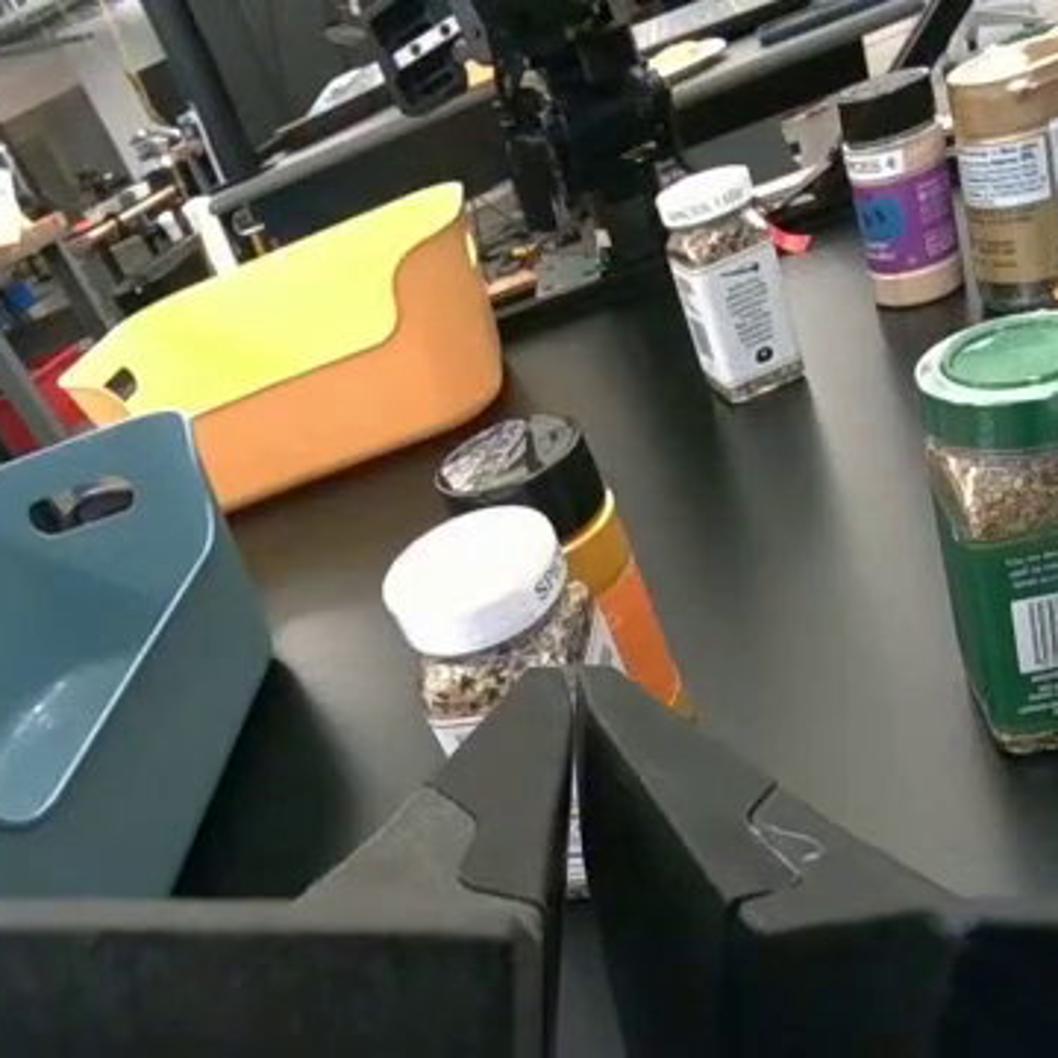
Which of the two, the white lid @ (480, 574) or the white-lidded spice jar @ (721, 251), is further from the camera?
white-lidded spice jar

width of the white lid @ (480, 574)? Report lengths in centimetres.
4.2

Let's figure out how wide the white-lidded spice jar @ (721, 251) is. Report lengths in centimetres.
4.7

